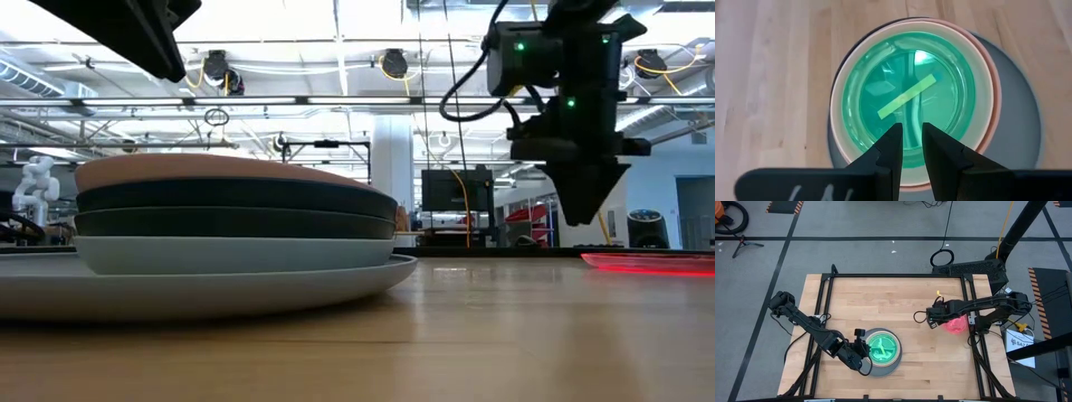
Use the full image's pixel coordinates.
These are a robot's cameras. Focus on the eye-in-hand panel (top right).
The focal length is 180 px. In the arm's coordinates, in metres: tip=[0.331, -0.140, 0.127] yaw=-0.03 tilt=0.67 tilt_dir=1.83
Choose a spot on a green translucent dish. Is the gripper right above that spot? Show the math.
Green translucent dish: pixel (882, 84)
Going straight down, the gripper lands at: (926, 146)
Gap right in the image ≈ -0.048 m
Gap up in the image ≈ 0.075 m
Image right, in the arm's axes = (cos(yaw), sin(yaw)) = (cos(-0.03), sin(-0.03)) = (1.000, -0.030)
Image up, in the arm's axes = (-sin(yaw), cos(yaw)) = (0.030, 1.000)
Move = gap right · image right + gap up · image up = -0.048 · (1.000, -0.030) + 0.075 · (0.030, 1.000) = (-0.046, 0.076) m
Target = tip + move = (0.331, -0.140) + (-0.046, 0.076) = (0.285, -0.064) m
Length of the move = √((-0.046)² + 0.076²) = 0.089 m
Lined up (within 0.02 m)? 0.089 ≥ 0.02, so no
